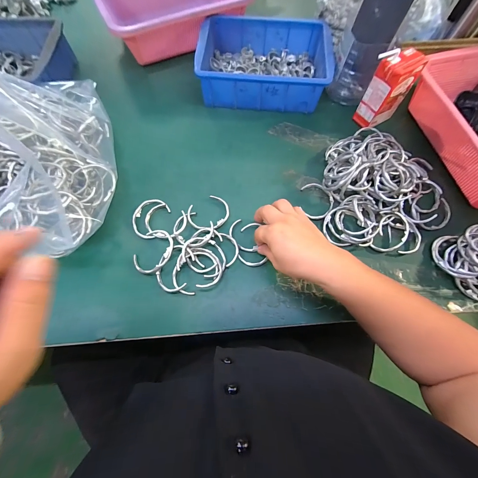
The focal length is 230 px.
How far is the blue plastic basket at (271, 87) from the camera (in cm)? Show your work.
Opposite edges: (193, 62), (335, 68)
Actual span ≈ 28.0 cm
Span in the image = √((335 − 193)² + (68 − 62)²) = 142 px
Distance = focal length × actual span ÷ span in the image = 230 × 28.0 ÷ 142 = 45.4 cm
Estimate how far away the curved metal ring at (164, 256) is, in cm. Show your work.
Opposite edges: (169, 233), (139, 272)
Actual span ≈ 7.2 cm
Span in the image = √((169 − 139)² + (272 − 233)²) = 49 px
Distance = focal length × actual span ÷ span in the image = 230 × 7.2 ÷ 49 = 33.8 cm
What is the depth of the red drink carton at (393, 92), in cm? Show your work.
Opposite edges: (414, 48), (359, 126)
Actual span ≈ 16.4 cm
Span in the image = √((414 − 359)² + (126 − 48)²) = 95 px
Distance = focal length × actual span ÷ span in the image = 230 × 16.4 ÷ 95 = 39.7 cm
